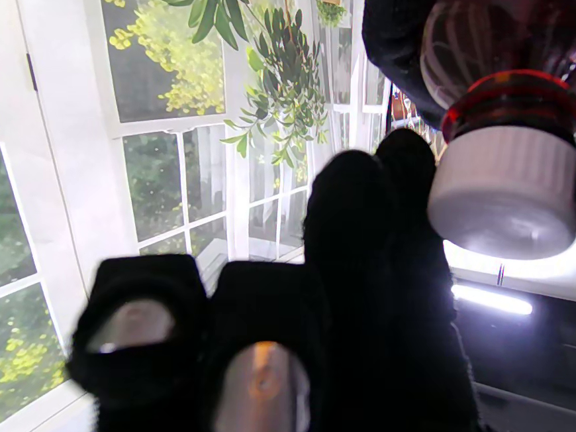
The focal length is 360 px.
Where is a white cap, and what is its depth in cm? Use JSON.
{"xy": [501, 195], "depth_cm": 9.0}
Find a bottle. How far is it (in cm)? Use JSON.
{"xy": [533, 36], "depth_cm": 10.4}
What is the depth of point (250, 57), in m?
0.661
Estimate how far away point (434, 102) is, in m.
0.123
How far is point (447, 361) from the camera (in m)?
0.095
